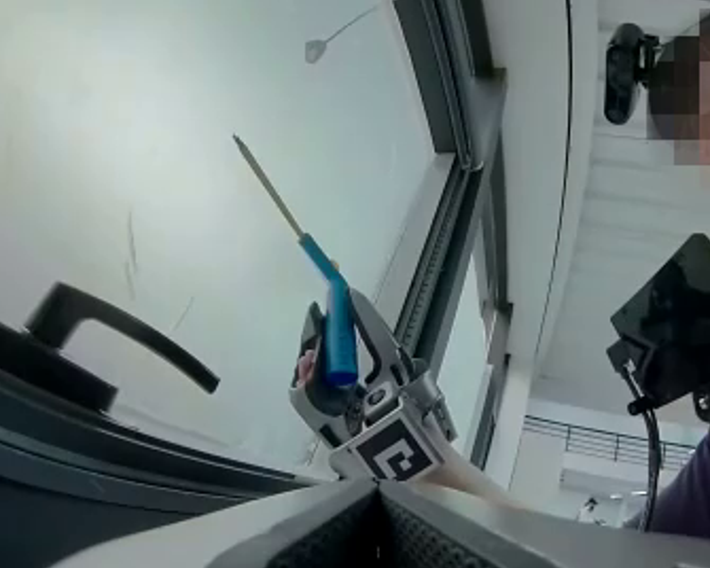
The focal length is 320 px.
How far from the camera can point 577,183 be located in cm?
140.4

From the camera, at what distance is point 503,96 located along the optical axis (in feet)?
3.452

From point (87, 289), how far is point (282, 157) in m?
0.242

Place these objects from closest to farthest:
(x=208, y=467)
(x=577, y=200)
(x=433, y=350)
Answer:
(x=208, y=467)
(x=433, y=350)
(x=577, y=200)

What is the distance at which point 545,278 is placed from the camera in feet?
6.408

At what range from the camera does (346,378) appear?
0.878ft

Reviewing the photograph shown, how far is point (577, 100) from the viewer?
111.2 cm

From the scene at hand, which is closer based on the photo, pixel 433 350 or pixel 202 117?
pixel 202 117

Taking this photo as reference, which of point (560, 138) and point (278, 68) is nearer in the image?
point (278, 68)

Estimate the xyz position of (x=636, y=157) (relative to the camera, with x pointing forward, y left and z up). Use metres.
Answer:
(1.297, -1.442, 0.709)

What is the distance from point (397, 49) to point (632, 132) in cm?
147.2

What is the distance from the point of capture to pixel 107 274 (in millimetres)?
204

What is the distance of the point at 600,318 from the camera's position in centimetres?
226.0

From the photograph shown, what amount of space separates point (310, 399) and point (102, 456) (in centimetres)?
15.4

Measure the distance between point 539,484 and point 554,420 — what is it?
1195 millimetres

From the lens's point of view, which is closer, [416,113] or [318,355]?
[318,355]

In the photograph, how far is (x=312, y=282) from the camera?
0.424m

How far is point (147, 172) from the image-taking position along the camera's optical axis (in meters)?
0.227

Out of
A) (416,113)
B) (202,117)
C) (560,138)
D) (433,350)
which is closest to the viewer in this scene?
(202,117)

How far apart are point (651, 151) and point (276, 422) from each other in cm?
201.9

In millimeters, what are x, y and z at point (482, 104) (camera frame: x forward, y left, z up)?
(970, -411, 607)

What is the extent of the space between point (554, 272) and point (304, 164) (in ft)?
6.753

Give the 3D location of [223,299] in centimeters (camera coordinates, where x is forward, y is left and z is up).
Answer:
(30.2, 12.8, -1.4)
